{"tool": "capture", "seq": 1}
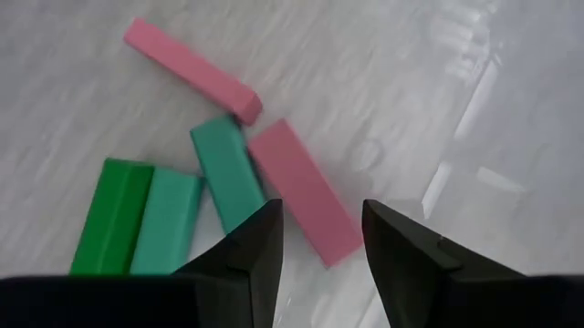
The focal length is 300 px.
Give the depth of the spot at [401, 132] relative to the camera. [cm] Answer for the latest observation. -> 16.1
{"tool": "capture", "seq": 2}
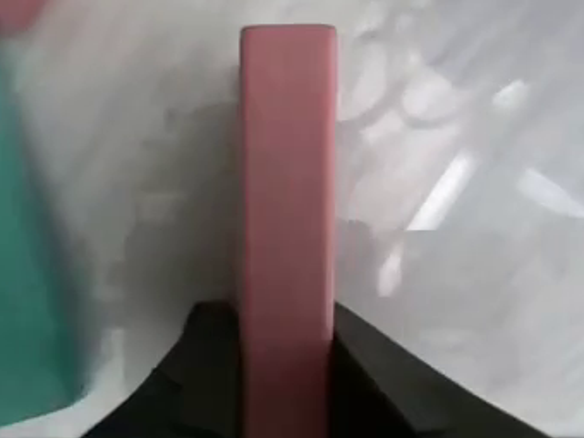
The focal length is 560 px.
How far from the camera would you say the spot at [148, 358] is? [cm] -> 11.1
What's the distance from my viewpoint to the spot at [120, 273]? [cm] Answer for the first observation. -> 14.6
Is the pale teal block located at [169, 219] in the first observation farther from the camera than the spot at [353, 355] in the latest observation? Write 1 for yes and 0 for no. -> 1
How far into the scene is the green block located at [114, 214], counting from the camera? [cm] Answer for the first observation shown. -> 14.5
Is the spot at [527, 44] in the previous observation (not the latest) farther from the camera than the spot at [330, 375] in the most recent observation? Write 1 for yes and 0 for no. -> 1
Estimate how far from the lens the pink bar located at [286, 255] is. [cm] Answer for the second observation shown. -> 8.4
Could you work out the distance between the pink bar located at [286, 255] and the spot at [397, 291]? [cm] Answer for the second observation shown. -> 4.1
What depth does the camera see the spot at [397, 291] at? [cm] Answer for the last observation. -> 11.7
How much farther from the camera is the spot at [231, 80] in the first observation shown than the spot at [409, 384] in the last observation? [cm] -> 7.3
